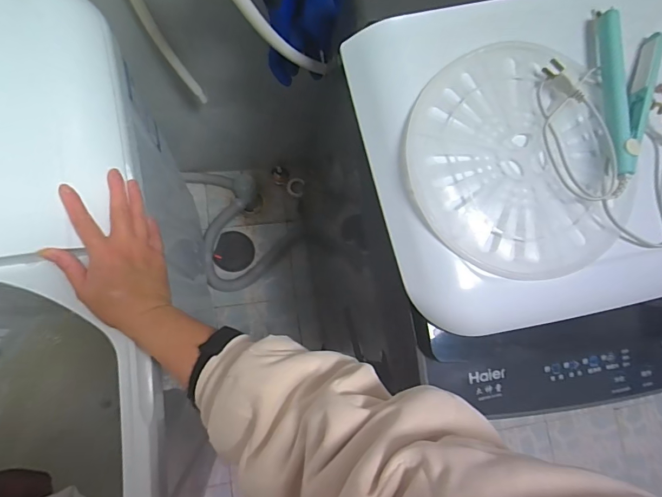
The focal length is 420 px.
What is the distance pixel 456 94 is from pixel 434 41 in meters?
0.06

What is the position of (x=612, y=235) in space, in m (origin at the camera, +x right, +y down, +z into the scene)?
(0.277, -0.013, 0.412)

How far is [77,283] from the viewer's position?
402mm

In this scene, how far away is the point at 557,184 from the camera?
0.41 metres

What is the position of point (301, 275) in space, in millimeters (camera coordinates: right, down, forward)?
(-93, 83, 1297)

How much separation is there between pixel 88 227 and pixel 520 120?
440 millimetres

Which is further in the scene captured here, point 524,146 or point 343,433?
point 524,146

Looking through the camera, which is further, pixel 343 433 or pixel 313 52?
pixel 313 52

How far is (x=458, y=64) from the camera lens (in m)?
0.42

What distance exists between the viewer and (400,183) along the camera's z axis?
413 millimetres

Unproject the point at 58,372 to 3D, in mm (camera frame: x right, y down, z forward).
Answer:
(-555, 253, 850)

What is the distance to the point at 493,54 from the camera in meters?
0.42

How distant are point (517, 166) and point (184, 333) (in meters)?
0.36

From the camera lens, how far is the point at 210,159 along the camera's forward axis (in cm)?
128.4

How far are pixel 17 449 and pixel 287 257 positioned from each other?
77.8cm

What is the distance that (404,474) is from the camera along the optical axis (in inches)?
8.75

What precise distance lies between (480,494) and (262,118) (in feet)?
3.35

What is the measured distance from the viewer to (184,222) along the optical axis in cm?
95.3

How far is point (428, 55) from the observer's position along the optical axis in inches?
16.29

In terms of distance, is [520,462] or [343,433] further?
[343,433]

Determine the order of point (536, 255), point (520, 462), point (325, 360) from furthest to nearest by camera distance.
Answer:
point (536, 255), point (325, 360), point (520, 462)

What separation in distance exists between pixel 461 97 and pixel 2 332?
861 millimetres

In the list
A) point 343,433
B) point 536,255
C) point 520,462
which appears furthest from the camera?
point 536,255
